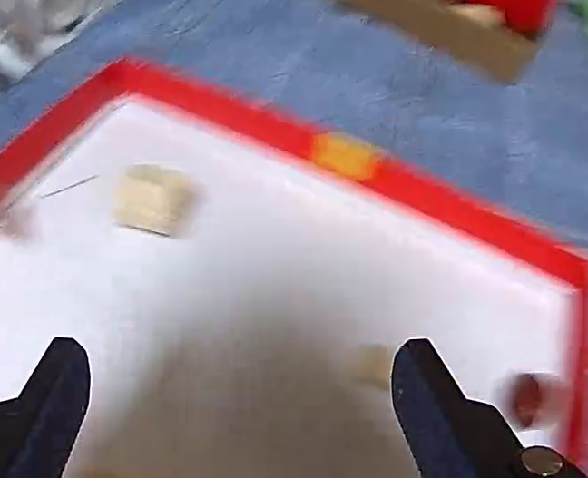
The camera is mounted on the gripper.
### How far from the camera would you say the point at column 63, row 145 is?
244 mm

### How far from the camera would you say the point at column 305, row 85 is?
325 mm

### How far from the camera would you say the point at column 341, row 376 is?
208 mm

